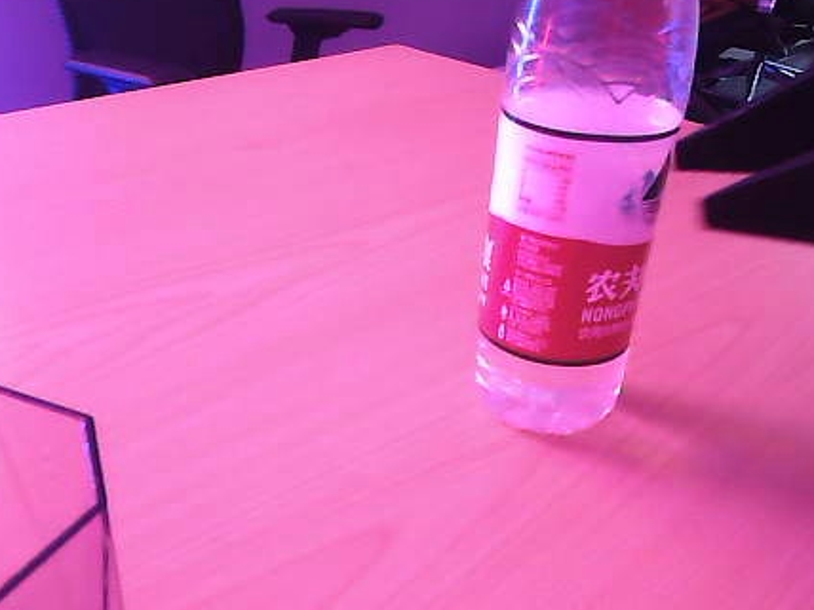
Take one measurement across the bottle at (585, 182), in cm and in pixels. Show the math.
True span ≈ 5.9 cm
Edges: (495, 169), (661, 193)
Span in the image = √((661 - 495)² + (193 - 169)²) = 168 px
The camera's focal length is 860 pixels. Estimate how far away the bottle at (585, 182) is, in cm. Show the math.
Distance = focal length · true span / span in the image = 860 · 5.9 / 168 = 30.2 cm
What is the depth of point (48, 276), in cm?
48.3
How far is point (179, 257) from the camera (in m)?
0.511
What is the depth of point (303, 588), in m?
0.292
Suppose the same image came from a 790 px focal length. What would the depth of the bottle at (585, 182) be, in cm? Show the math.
Distance = focal length · true span / span in the image = 790 · 5.9 / 168 = 27.7 cm
